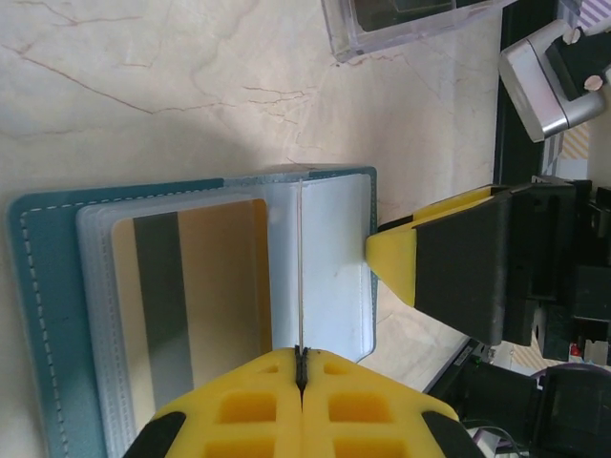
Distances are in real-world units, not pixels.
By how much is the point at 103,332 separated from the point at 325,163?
0.361 feet

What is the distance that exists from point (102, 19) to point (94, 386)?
9.1cm

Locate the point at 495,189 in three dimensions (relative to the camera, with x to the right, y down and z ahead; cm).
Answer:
(9.9, -2.1, 18.9)

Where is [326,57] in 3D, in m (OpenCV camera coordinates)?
(0.011, -0.073, 0.158)

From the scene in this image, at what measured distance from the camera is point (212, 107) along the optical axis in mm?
118

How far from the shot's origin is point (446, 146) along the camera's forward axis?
27.7cm

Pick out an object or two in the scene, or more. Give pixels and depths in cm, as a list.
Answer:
- thin leaf [300,267]: 14.8 cm

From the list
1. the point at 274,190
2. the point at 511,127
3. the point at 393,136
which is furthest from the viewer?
the point at 511,127

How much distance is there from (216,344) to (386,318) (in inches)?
5.52

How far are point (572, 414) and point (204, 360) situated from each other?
319 mm

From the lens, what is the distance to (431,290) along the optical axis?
161 mm

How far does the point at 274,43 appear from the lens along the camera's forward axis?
134 millimetres

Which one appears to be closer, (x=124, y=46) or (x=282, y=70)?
(x=124, y=46)

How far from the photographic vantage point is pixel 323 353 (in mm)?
86

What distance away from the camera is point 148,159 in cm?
10.4

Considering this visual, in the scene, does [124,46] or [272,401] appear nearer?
[272,401]

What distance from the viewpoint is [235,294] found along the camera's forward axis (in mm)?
128

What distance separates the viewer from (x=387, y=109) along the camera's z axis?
202 millimetres
